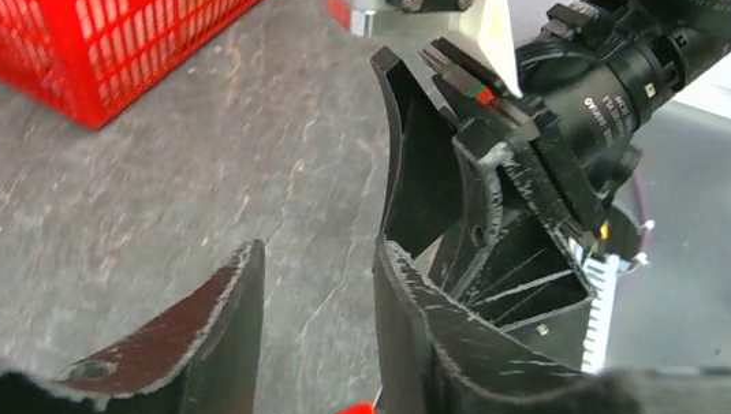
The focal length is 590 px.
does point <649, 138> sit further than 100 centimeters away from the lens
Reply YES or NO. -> NO
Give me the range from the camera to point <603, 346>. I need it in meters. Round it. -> Estimated at 0.50 meters.
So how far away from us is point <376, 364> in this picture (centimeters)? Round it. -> 47 centimeters or so.
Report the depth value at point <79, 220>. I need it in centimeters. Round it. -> Approximately 51 centimeters.
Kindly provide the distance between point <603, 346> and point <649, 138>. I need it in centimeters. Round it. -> It comes to 29 centimeters.
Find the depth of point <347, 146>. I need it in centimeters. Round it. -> It's about 61 centimeters away.
